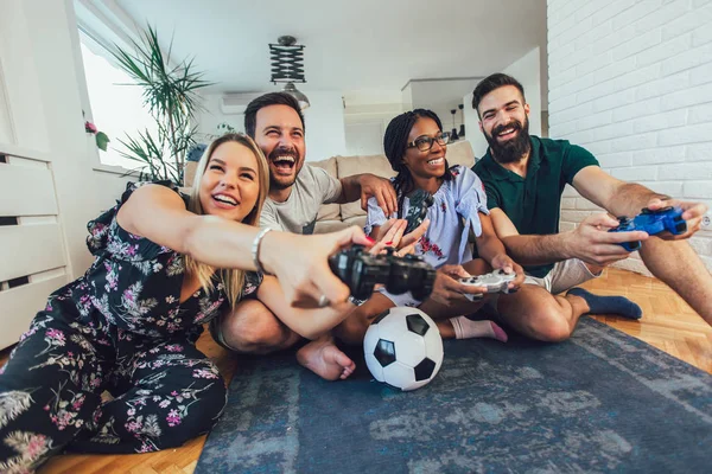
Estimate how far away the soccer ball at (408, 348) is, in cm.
103.3
